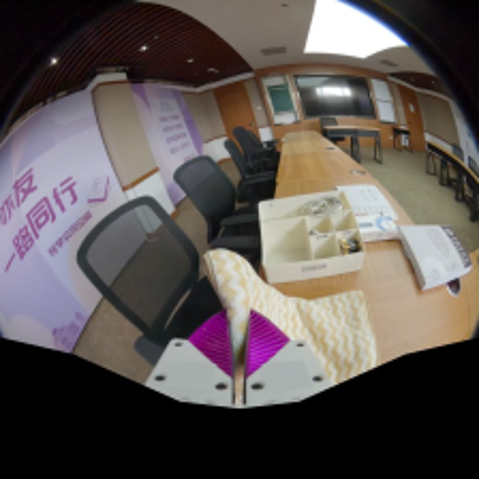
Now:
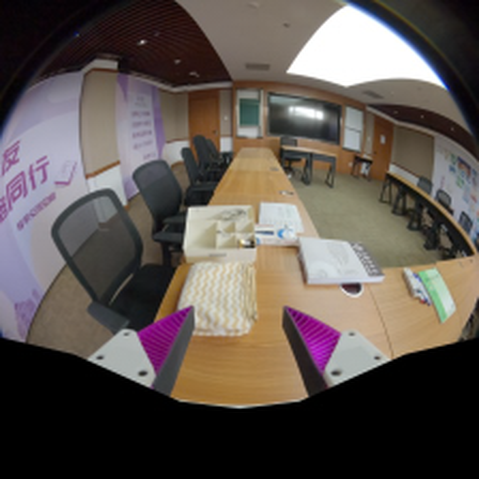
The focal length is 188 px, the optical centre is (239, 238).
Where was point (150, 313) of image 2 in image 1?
hidden
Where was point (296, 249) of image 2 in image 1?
[398, 242]
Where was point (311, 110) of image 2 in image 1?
[337, 87]
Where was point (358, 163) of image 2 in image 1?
[398, 135]
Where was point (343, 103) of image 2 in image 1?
[366, 76]
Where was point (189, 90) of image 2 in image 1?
[213, 88]
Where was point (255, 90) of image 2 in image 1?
[280, 76]
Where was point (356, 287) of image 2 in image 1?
[456, 283]
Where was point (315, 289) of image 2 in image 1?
[427, 295]
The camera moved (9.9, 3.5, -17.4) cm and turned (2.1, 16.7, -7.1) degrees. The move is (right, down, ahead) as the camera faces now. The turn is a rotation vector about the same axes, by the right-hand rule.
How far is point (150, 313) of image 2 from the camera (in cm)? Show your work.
Match in image 1: hidden, so can't triangulate
Depth by eye ≈ 74.2 cm
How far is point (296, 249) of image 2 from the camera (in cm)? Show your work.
Match in image 1: (398, 242)
Lens distortion: too large to triangulate
Depth by eye ≈ 63.7 cm
